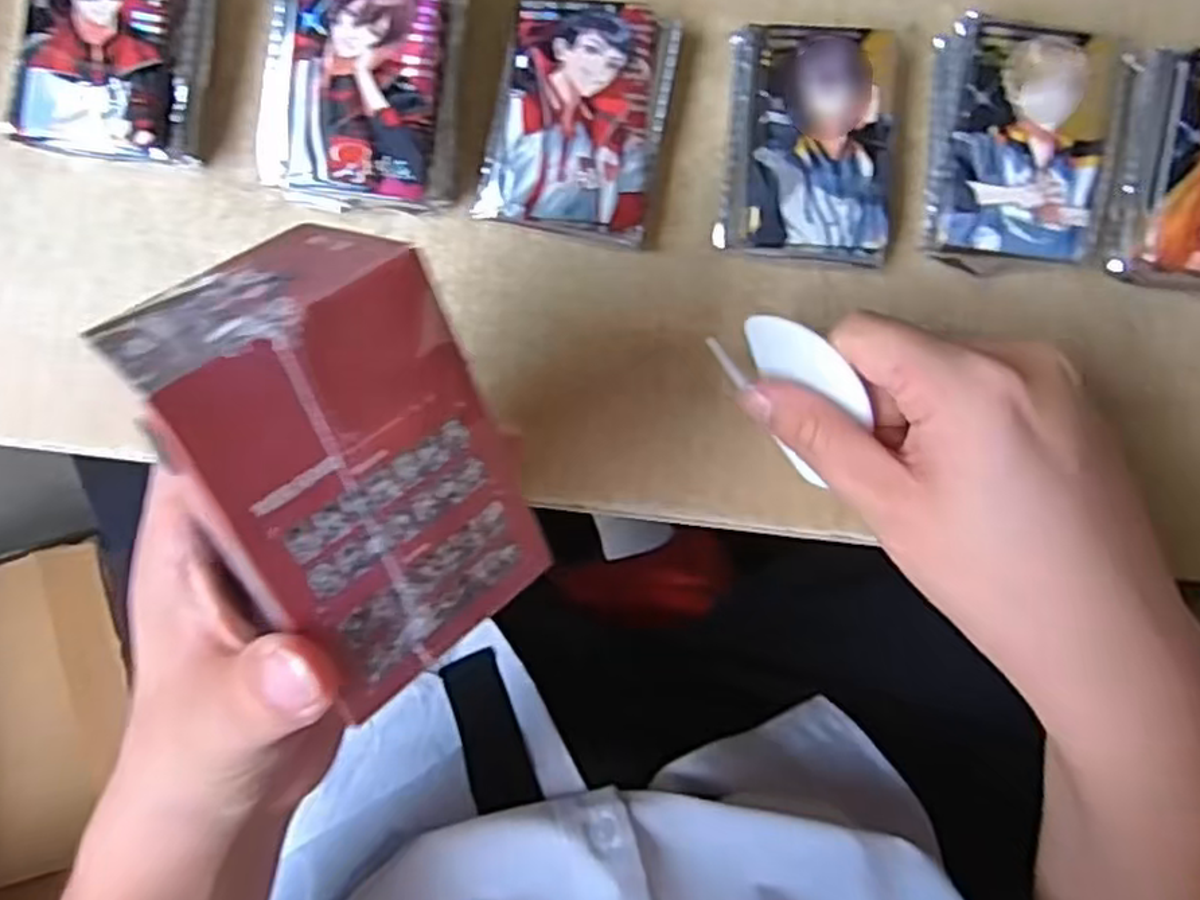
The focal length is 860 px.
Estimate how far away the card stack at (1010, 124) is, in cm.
32.9
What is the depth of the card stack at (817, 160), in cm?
33.4
